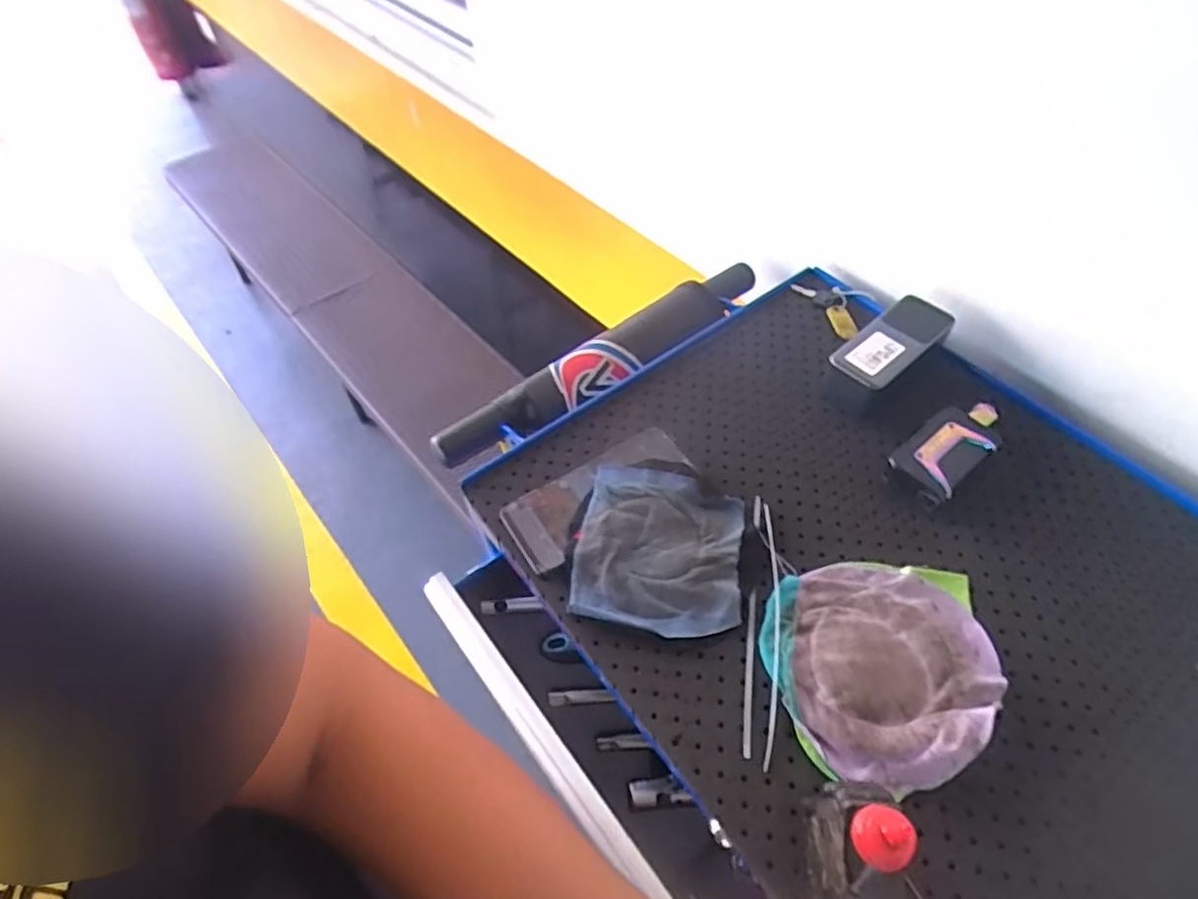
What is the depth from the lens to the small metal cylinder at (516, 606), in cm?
61.0
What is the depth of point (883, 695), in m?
0.45
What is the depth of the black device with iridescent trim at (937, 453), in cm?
56.4
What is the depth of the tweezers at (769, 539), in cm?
49.9
